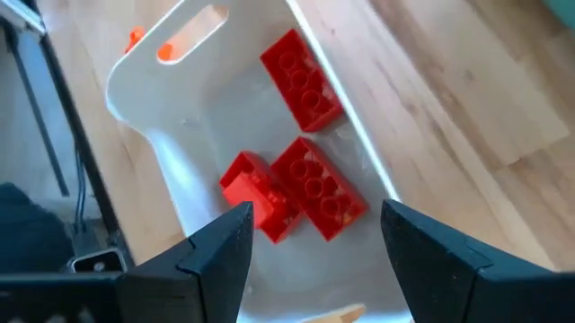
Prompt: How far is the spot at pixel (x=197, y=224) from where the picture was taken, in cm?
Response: 20.5 centimetres

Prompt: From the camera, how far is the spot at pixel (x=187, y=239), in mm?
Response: 74 millimetres

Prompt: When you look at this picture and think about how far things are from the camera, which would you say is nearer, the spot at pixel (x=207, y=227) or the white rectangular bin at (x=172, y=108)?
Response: The spot at pixel (x=207, y=227)

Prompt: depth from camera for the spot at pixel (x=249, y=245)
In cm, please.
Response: 9.6 centimetres

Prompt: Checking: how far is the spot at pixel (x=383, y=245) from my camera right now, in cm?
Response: 19.4 centimetres

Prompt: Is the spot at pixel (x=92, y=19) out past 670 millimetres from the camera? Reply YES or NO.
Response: NO

